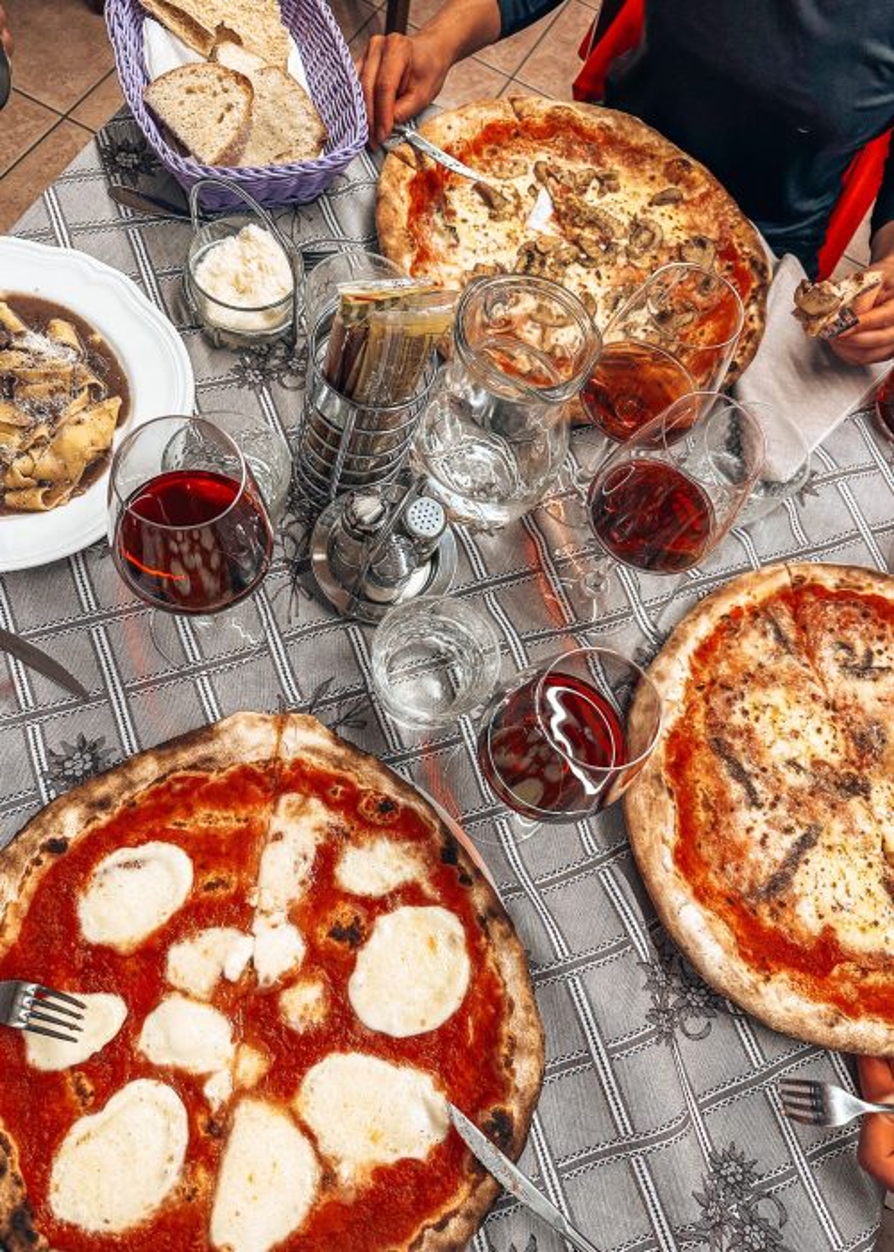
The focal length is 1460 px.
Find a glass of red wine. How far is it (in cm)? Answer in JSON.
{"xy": [188, 528], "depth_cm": 79.9}
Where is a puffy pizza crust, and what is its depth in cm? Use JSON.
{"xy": [587, 115], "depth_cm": 116.7}
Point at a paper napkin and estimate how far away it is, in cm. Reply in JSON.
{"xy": [800, 380], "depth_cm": 107.5}
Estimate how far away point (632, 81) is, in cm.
124.0
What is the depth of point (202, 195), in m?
1.004
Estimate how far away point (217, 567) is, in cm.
82.7
